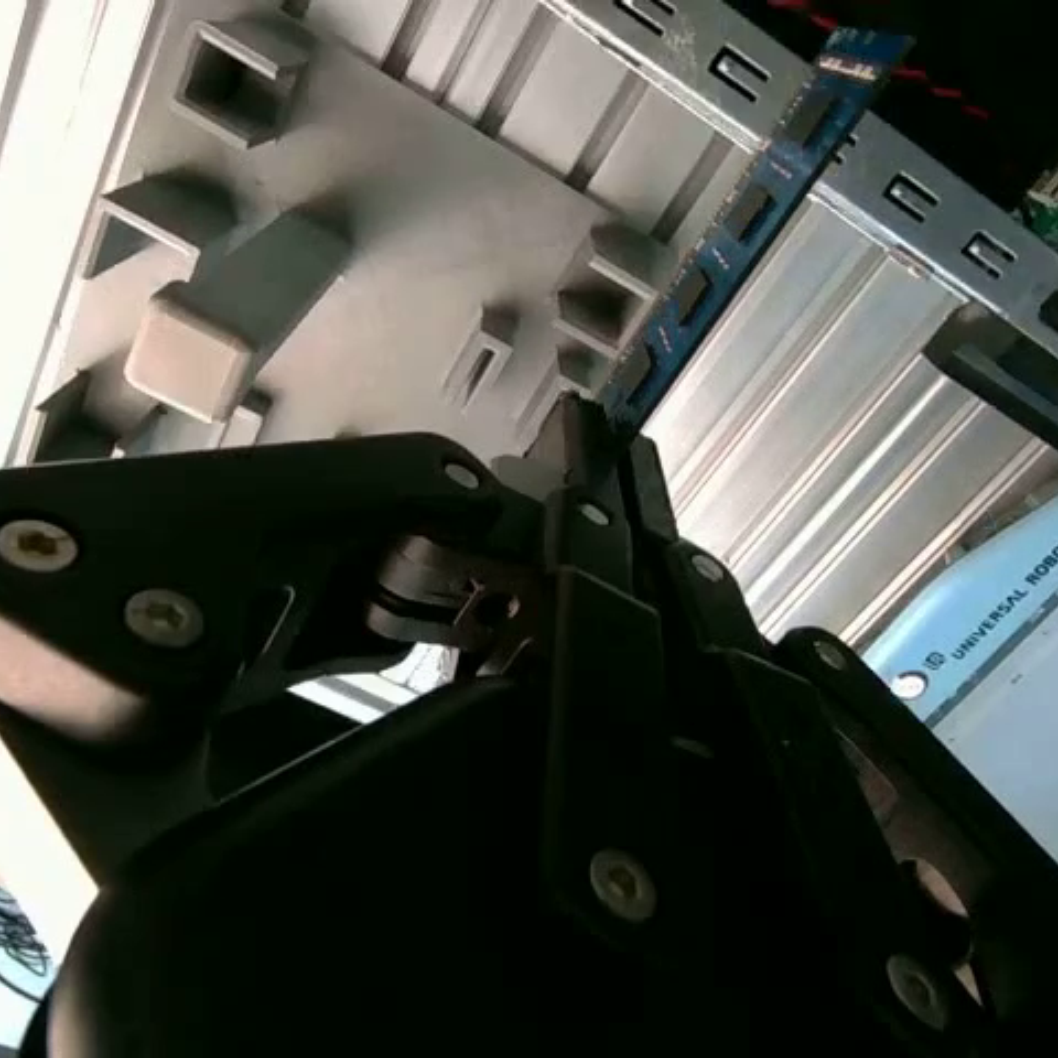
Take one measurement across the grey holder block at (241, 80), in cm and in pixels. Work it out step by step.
Physical size ≈ 3.8 cm
Edges: (187, 66), (293, 94)
Apparent size = sqrt((293 - 187)^2 + (94 - 66)^2) = 110 px
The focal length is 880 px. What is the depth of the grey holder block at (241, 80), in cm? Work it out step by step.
Depth = focal length * physical size / apparent size = 880 * 3.8 / 110 = 30.4 cm
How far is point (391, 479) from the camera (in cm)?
10.8
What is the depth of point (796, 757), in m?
0.089
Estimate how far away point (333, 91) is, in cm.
31.5
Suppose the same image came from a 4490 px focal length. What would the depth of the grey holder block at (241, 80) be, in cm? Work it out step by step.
Depth = focal length * physical size / apparent size = 4490 * 3.8 / 110 = 155.1 cm
